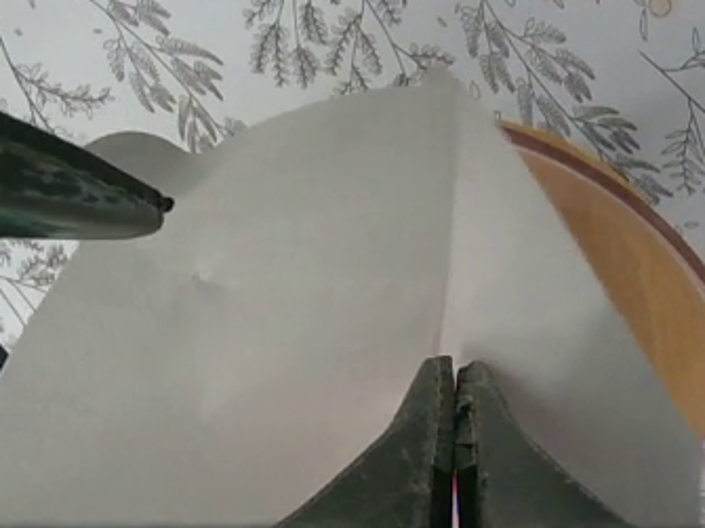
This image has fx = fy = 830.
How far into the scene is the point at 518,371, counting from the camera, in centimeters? 13.3
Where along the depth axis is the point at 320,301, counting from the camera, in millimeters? 134
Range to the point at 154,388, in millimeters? 134
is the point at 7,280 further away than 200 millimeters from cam yes
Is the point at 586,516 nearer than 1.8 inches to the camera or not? no
